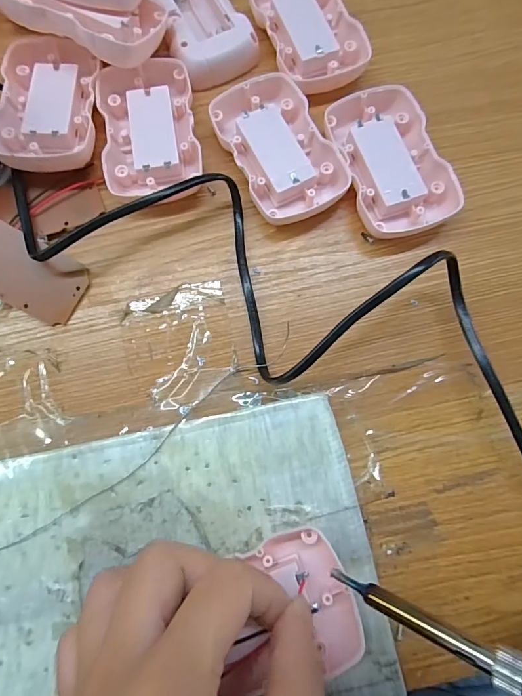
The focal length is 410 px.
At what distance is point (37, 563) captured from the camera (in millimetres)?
195

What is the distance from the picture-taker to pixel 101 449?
205 mm

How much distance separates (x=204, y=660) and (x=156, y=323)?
5.86 inches

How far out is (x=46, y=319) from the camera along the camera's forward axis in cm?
22.0

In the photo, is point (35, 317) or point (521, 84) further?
point (521, 84)

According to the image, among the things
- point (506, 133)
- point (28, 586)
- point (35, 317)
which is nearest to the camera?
point (28, 586)

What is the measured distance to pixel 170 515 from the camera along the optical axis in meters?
0.200

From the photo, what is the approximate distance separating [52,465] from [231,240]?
0.150 metres

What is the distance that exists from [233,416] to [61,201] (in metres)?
0.157

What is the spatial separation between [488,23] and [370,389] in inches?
10.02

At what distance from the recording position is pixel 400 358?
0.725 ft

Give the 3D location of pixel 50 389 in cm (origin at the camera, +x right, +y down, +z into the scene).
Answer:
(-11.1, 2.2, 21.5)

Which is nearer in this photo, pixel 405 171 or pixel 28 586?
pixel 28 586

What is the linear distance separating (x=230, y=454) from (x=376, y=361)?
0.298 feet

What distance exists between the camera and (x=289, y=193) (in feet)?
0.756

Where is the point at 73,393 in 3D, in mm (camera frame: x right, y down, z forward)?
(-99, 23, 215)

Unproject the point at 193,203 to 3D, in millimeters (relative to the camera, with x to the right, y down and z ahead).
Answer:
(-40, -86, 235)

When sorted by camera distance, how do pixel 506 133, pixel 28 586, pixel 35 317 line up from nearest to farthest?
pixel 28 586 < pixel 35 317 < pixel 506 133

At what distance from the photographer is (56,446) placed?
0.207 m

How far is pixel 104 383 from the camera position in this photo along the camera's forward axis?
0.708 feet

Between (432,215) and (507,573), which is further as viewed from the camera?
(432,215)

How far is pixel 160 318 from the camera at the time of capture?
0.222 metres

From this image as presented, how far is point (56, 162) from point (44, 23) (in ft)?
0.247
